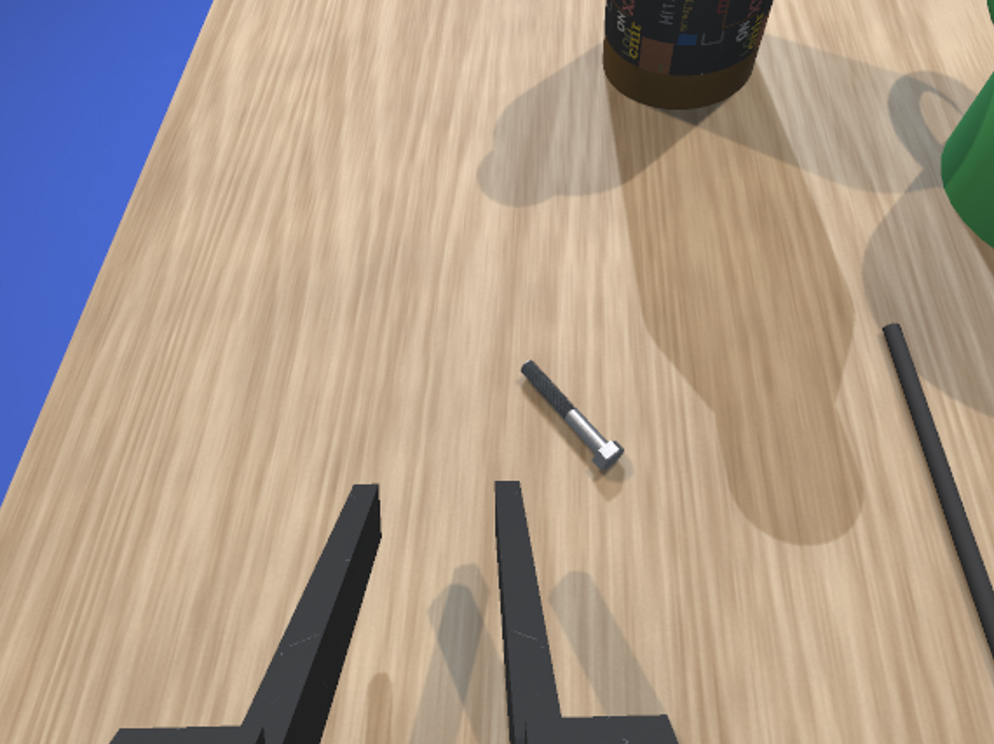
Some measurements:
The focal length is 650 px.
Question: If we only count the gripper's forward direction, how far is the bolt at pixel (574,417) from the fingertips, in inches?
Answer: Ignoring sideways offset, the bolt at pixel (574,417) is ahead of the fingertips along the tool axis by 1.2 in.

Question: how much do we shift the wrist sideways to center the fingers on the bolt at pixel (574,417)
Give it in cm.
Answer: The horizontal offset in the image from the tool tip to the bolt at pixel (574,417) is 3.7 cm right.

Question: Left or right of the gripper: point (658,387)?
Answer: From the hand's current position, point (658,387) is to the right.

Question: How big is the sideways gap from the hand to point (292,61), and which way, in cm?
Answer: The arm's lateral step to align the jaws with point (292,61) is 7.0 cm left.

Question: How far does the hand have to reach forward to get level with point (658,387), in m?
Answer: The fingertips would draw even with point (658,387) after a forward move of 0.040 m.

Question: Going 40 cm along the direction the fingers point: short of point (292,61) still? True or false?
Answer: False

